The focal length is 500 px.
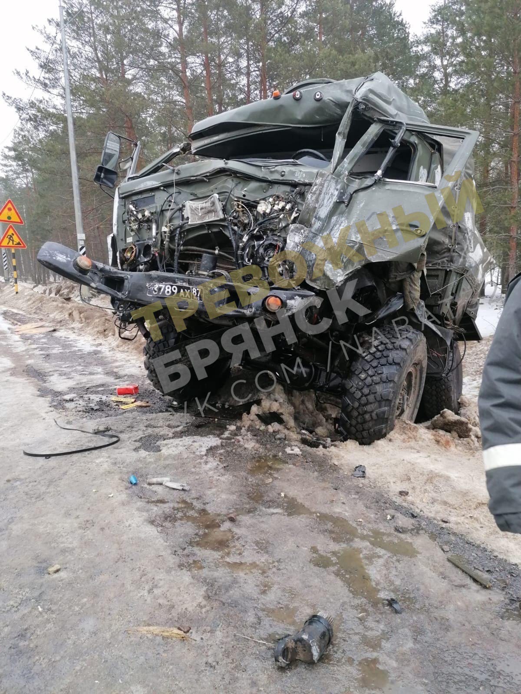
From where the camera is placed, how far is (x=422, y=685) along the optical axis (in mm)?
1697

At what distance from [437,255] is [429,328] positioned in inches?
28.1

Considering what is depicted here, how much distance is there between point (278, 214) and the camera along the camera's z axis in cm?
355

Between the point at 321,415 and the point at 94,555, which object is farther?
the point at 321,415

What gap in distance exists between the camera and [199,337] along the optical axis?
14.6 feet

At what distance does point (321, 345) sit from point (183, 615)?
2.37 m

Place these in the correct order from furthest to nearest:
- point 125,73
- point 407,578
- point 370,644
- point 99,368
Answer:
point 125,73 → point 99,368 → point 407,578 → point 370,644

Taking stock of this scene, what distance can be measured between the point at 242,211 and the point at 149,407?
7.97 ft

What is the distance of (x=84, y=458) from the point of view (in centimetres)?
370

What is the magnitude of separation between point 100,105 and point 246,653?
50.5 ft

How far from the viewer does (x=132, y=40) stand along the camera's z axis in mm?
13727

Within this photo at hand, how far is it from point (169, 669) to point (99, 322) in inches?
393

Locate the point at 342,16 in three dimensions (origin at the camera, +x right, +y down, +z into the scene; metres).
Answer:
(2.44, -9.87, 14.84)

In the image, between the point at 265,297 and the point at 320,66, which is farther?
the point at 320,66

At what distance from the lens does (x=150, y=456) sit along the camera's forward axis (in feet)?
12.3

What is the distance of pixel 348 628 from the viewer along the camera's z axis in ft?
6.47

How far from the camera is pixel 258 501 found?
3.05 meters

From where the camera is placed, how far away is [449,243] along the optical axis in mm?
4340

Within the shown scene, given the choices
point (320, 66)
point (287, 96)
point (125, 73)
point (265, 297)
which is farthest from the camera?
point (125, 73)

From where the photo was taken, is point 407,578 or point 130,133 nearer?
point 407,578

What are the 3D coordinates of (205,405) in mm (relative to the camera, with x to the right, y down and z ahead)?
(-559, 594, 5020)

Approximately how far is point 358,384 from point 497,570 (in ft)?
5.50

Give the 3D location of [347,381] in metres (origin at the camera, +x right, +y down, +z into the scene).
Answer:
(0.68, 0.27, 3.89)
